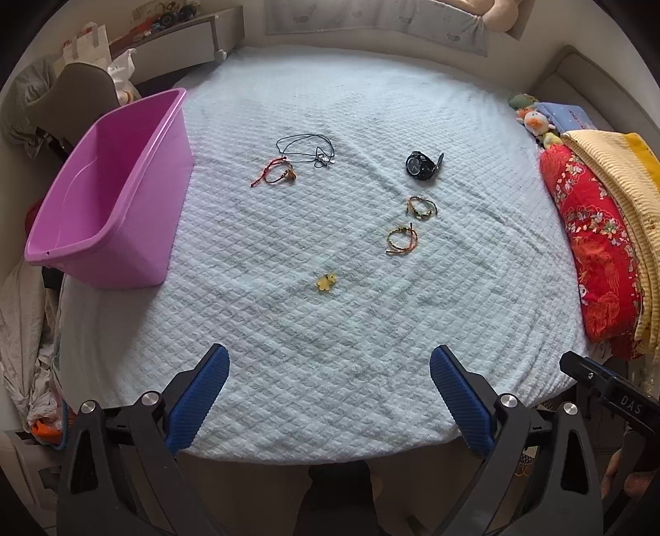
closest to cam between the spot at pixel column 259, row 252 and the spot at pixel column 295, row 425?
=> the spot at pixel column 295, row 425
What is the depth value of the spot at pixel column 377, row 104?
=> 0.605 meters
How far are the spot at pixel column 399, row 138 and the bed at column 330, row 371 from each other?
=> 0.547 meters
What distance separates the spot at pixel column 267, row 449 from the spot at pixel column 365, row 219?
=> 0.396 meters
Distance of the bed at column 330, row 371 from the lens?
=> 0.328 meters
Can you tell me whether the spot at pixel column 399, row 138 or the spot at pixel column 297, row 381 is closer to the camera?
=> the spot at pixel column 297, row 381
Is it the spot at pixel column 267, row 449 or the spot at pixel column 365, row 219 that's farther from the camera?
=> the spot at pixel column 365, row 219
